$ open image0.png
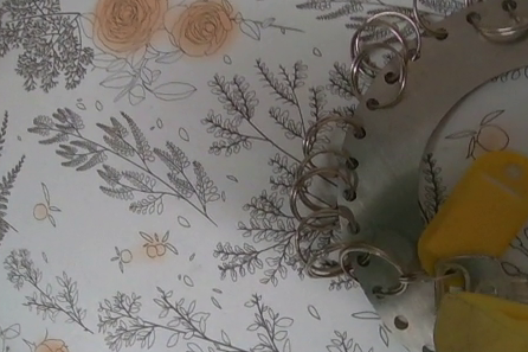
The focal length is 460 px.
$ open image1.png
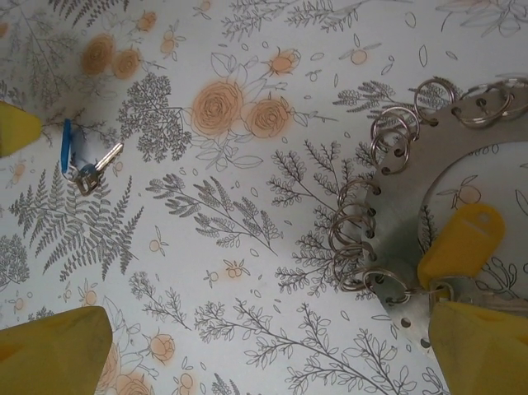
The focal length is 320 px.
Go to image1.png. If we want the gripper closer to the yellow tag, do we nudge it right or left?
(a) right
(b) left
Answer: a
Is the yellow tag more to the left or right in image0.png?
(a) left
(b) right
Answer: b
